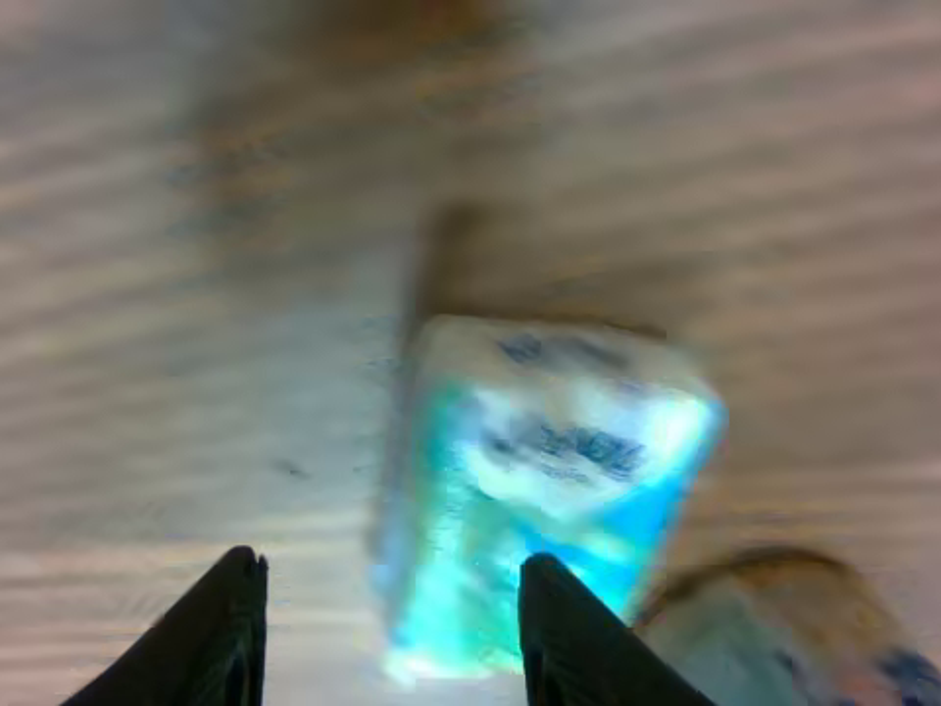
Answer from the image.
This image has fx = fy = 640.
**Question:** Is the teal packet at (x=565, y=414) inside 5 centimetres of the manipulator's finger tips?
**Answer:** Yes

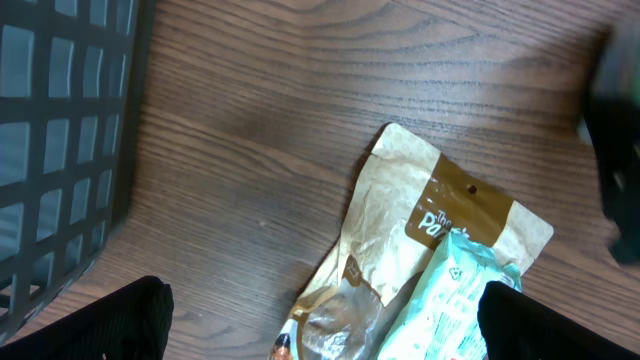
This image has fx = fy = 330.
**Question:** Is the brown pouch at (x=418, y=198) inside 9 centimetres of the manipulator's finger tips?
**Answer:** No

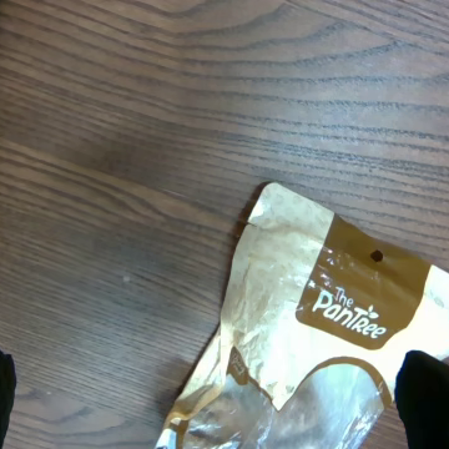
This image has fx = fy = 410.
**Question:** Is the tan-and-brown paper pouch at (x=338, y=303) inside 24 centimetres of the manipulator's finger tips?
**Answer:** Yes

